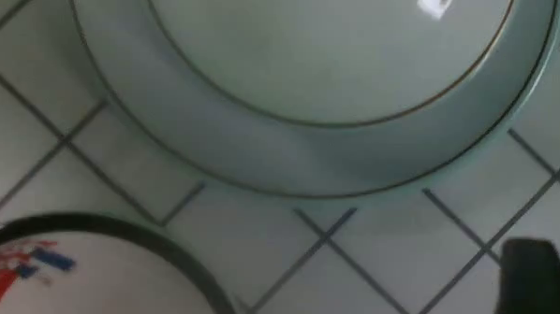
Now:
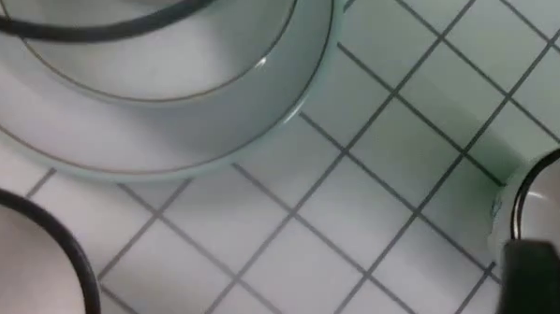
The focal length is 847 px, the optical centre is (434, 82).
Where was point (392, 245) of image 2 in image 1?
out of view
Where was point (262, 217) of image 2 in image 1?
[450, 251]
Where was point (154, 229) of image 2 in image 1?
[320, 256]
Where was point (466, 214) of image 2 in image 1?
out of view
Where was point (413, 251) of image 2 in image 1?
out of view
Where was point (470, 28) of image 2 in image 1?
out of view
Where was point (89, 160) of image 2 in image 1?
[249, 175]
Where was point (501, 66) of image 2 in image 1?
out of view
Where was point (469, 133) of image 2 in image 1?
out of view
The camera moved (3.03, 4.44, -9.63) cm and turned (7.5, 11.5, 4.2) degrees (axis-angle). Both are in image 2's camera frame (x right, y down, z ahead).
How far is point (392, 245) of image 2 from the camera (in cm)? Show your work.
Same point in image 1: out of view, so can't triangulate
Estimated depth ≈ 42.2 cm
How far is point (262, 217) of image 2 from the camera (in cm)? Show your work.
Same point in image 1: (450, 251)
Lens distortion: small
With the camera's turn undone = (450, 251) rotated by (-7.5, -11.5, -4.2) degrees = (293, 379)
Parallax in y = 379 - 217 = 162 px
Pixels from centre = 379 - 82 = 297 px
Depth = (focal length × move down - pixels from centre × move ahead) / parallax = (847 × 4.44 - 297 × (-9.63)) / 162 = (3760.68 - (-2860.11)) / 162 = 6620.79 / 162 = 40.9 cm
